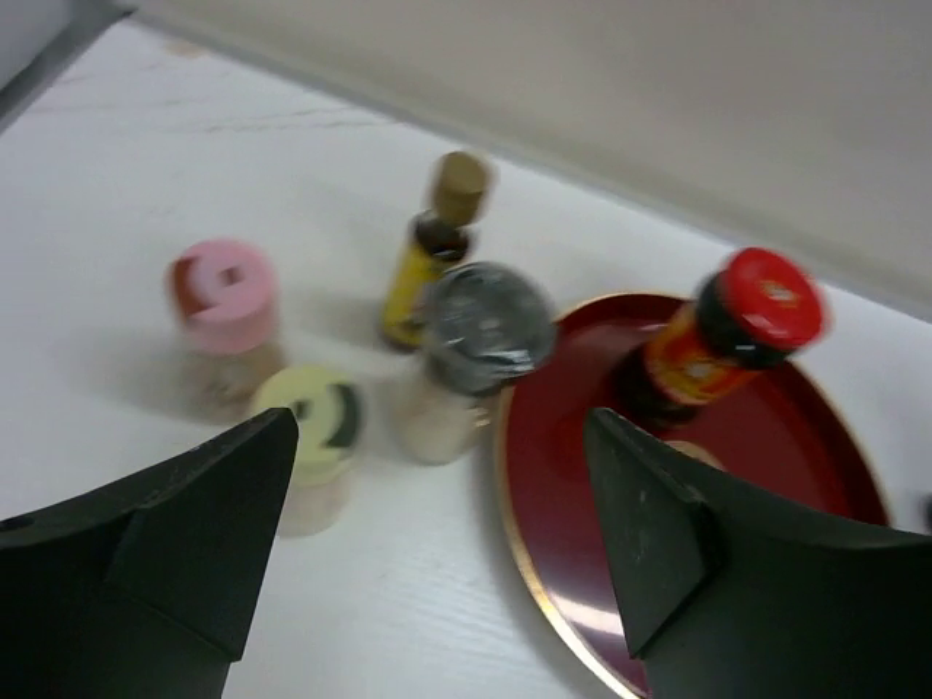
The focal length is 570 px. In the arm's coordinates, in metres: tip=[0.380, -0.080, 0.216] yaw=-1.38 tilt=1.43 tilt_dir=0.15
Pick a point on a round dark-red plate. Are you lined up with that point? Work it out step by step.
Round dark-red plate: pixel (772, 433)
Where the gripper would land, going straight down: (341, 569)
Error right in the picture ≈ 0.320 m
Error up in the picture ≈ 0.114 m
Picture right, in the arm's axes = (cos(yaw), sin(yaw)) = (cos(-1.38), sin(-1.38)) = (0.190, -0.982)
Picture up, in the arm's axes = (-sin(yaw), cos(yaw)) = (0.982, 0.190)
Move = error right · picture right + error up · picture up = 0.320 · (0.190, -0.982) + 0.114 · (0.982, 0.190) = (0.173, -0.293) m
New position = tip + move = (0.380, -0.080) + (0.173, -0.293) = (0.553, -0.373) m
Length of the move = √(0.173² + (-0.293)²) = 0.340 m
Lined up (within 0.02 m)? 0.340 ≥ 0.02, so no
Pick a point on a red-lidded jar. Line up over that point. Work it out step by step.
Red-lidded jar: pixel (759, 312)
Where the gripper would land, going straight down: (341, 569)
Error right in the picture ≈ 0.192 m
Error up in the picture ≈ 0.115 m
Picture right, in the arm's axes = (cos(yaw), sin(yaw)) = (cos(-1.38), sin(-1.38)) = (0.190, -0.982)
Picture up, in the arm's axes = (-sin(yaw), cos(yaw)) = (0.982, 0.190)
Move = error right · picture right + error up · picture up = 0.192 · (0.190, -0.982) + 0.115 · (0.982, 0.190) = (0.149, -0.167) m
New position = tip + move = (0.380, -0.080) + (0.149, -0.167) = (0.529, -0.247) m
Length of the move = √(0.149² + (-0.167)²) = 0.224 m
Already lined up (within 0.02 m)? 0.224 ≥ 0.02, so no
